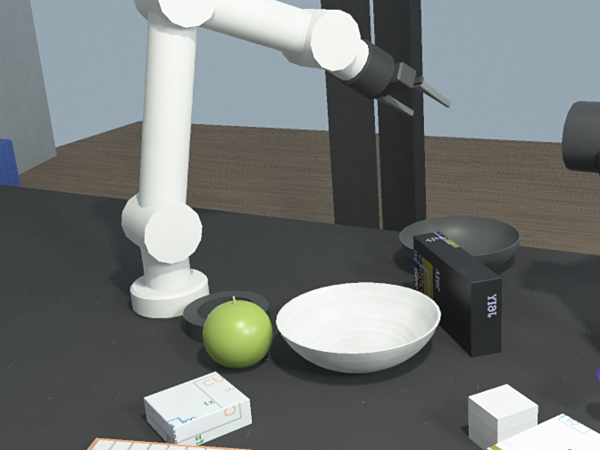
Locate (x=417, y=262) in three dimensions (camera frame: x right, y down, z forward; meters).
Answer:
(0.155, 0.050, 1.083)

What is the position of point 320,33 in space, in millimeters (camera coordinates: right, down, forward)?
(28, -264, 1129)

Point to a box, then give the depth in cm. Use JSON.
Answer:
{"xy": [197, 411], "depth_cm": 82.8}

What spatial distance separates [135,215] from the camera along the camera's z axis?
43.46 inches

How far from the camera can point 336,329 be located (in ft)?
3.371

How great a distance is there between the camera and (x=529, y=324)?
102.4 centimetres

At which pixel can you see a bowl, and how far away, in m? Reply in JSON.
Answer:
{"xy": [358, 326], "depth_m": 1.032}

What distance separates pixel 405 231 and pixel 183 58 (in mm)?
430

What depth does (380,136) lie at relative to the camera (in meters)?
2.511

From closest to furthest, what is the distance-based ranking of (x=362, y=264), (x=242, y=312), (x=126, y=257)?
(x=242, y=312), (x=362, y=264), (x=126, y=257)

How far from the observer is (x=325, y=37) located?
1135 mm

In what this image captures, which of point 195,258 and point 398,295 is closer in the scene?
point 398,295

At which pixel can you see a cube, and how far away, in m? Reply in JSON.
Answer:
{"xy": [499, 415], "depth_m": 0.754}

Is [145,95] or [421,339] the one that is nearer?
[421,339]

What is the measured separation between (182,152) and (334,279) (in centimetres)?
29.8

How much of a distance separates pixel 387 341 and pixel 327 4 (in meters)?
1.300

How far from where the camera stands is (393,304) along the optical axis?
1.033 metres

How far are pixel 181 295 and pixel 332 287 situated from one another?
0.212 meters

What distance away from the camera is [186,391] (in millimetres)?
867

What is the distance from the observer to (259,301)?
1092mm
